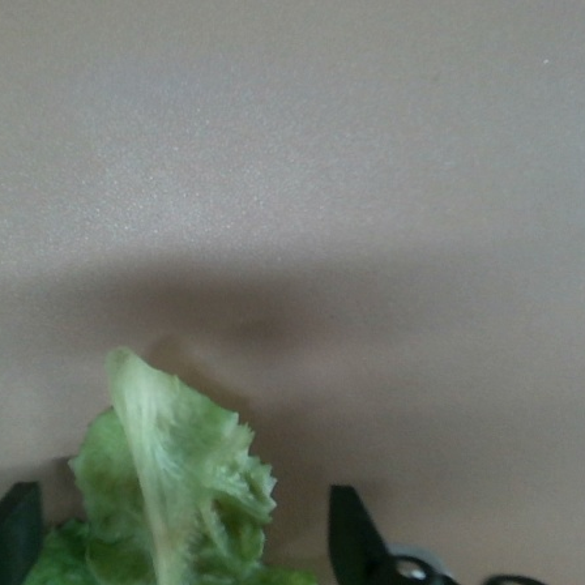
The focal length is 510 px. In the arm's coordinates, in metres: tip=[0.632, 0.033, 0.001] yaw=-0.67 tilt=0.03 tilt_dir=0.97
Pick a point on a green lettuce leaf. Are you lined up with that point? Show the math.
Green lettuce leaf: pixel (166, 549)
Where the gripper would land: (190, 499)
Error right in the image ≈ -0.005 m
Error up in the image ≈ -0.003 m
Image right, in the arm's axes = (cos(yaw), sin(yaw)) = (cos(-0.67), sin(-0.67)) = (0.784, -0.621)
Image up, in the arm's axes = (-sin(yaw), cos(yaw)) = (0.621, 0.784)
Move = error right × image right + error up × image up = -0.005 × (0.784, -0.621) + (-0.003) × (0.621, 0.784) = (-0.006, 0.001) m
Target = tip + move = (0.632, 0.033) + (-0.006, 0.001) = (0.626, 0.034) m
Distance to move = √((-0.006)² + 0.001²) = 0.006 m
Lined up (within 0.02 m)? 0.006 < 0.02, so yes
